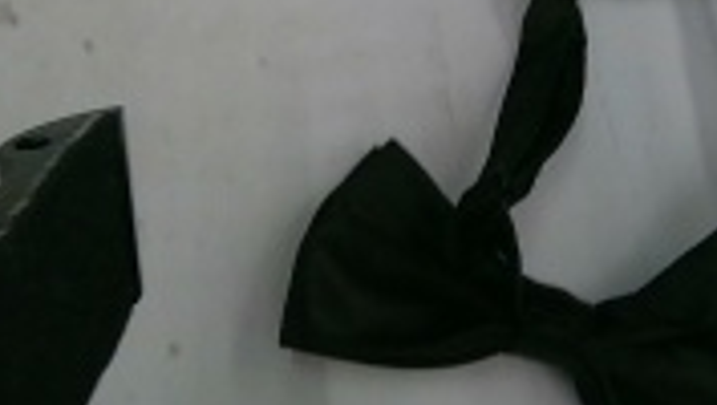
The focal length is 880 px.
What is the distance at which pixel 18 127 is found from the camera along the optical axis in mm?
186

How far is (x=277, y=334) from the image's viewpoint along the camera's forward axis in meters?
0.18

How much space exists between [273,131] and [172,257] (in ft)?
0.11

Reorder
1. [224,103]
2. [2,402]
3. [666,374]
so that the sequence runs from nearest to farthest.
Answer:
[2,402]
[666,374]
[224,103]

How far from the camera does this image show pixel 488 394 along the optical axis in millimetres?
185

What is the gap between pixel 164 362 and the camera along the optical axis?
0.18 metres

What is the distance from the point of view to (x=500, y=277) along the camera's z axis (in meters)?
0.18

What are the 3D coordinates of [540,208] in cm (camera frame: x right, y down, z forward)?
(4.1, 0.1, 19.8)

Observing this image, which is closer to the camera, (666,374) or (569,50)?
(666,374)

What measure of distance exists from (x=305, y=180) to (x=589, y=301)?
0.220 feet

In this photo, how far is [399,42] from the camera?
0.671 ft

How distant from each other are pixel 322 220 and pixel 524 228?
0.155 feet

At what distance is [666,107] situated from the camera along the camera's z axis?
21.0 cm

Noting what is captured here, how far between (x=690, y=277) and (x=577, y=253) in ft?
0.08

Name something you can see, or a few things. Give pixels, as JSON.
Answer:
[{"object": "black bow tie", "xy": [540, 326]}]

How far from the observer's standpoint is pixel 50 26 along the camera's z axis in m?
0.19

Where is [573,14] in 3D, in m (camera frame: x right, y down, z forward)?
(0.050, -0.044, 0.200)

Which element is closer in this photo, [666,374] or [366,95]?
[666,374]
